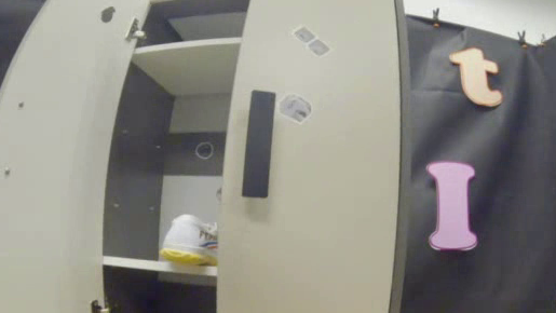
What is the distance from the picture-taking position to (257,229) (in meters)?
0.45

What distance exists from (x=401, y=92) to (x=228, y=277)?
1.358 ft

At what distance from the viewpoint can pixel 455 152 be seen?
39.46 inches

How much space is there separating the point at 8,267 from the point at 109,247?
0.836 ft

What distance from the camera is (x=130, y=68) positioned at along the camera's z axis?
25.05 inches

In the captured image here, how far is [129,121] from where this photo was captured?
2.132 ft

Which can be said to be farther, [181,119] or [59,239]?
[181,119]

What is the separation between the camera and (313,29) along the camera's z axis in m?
0.54

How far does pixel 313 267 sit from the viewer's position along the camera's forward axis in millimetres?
447

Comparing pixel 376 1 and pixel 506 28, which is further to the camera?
pixel 506 28

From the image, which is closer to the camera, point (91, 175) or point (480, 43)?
point (91, 175)

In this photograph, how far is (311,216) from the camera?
46.2 cm

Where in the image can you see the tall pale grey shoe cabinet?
(216, 195)

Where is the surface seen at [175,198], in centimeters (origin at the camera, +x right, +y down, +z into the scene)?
(-25.2, 10.6, 81.9)

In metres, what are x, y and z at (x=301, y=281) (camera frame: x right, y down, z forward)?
(0.032, 0.192, 0.440)

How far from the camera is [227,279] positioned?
0.43m

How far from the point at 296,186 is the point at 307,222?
59mm

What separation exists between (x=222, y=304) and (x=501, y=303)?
3.119 feet
